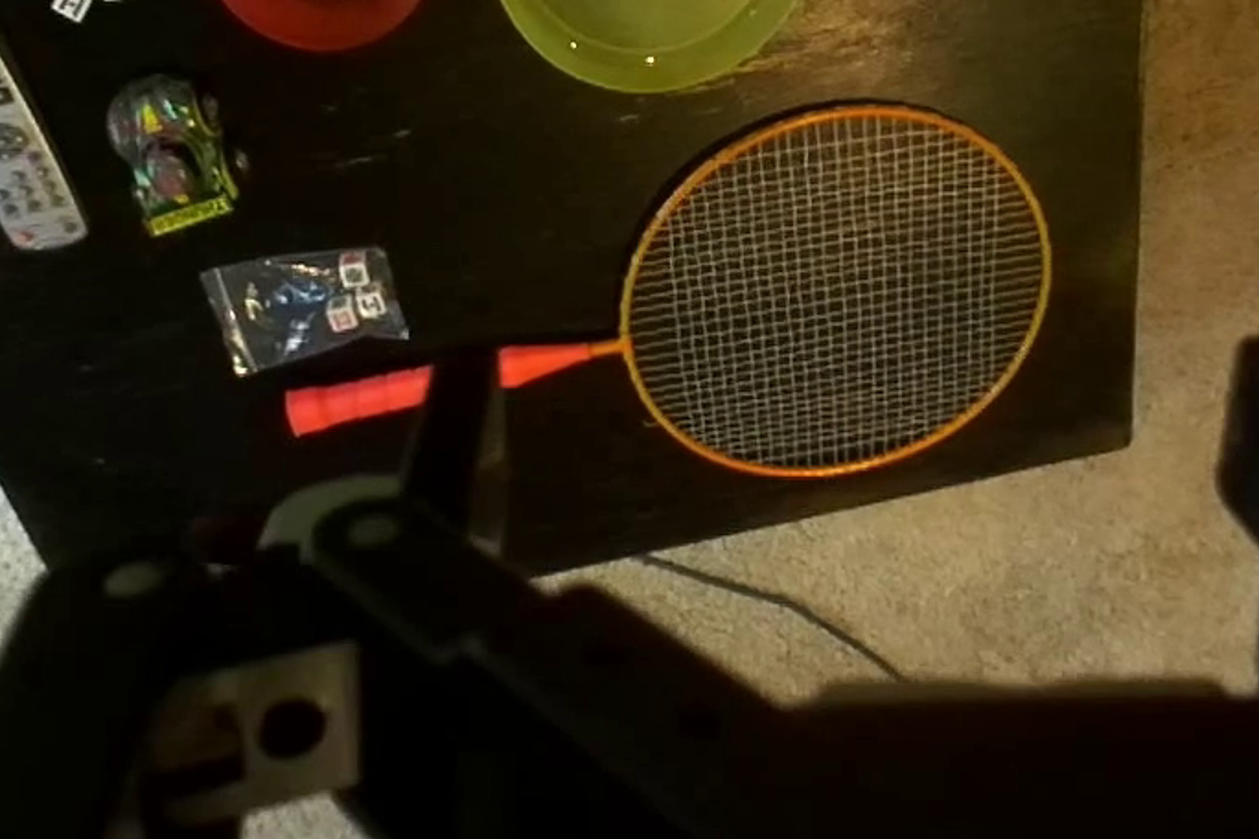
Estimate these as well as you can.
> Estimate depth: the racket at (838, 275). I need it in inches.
Roughly 35.7 in.
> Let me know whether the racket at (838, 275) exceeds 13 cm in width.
yep
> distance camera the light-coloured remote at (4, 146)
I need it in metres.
Estimated at 0.789 m.
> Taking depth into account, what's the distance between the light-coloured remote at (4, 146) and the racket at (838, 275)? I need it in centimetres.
52.5 cm
